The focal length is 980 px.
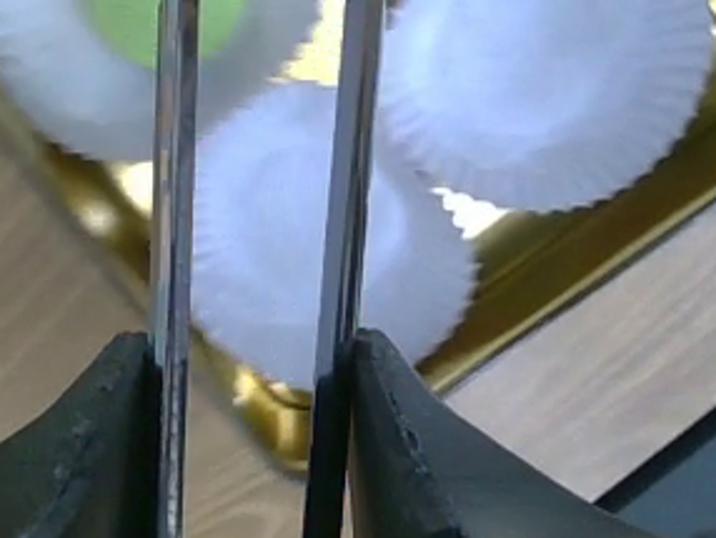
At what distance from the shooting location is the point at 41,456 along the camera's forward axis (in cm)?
9.4

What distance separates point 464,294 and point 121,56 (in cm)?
11.4

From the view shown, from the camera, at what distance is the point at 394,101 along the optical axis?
0.875 feet

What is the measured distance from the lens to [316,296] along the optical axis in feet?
0.941

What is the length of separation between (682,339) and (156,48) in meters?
0.181

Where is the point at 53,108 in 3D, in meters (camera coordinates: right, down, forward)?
(-0.083, -0.044, 0.258)

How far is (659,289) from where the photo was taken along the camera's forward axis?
1.006ft

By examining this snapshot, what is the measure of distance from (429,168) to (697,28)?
8.0cm

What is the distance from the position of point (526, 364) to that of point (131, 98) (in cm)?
14.4

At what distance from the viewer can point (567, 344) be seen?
30.9cm

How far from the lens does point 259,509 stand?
0.314 metres

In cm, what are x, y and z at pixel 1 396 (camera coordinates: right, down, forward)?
(-11.2, 4.0, 29.8)

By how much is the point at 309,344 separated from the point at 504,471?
191mm

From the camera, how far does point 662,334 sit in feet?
1.018

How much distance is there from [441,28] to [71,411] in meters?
0.191

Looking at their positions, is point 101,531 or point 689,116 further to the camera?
point 689,116

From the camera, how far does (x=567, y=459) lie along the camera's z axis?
1.044 ft

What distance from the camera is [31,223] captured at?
0.935ft

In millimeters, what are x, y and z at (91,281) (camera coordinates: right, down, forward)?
(-81, 4, 291)

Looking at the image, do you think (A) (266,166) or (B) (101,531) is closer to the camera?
(B) (101,531)

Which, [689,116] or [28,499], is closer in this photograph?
[28,499]
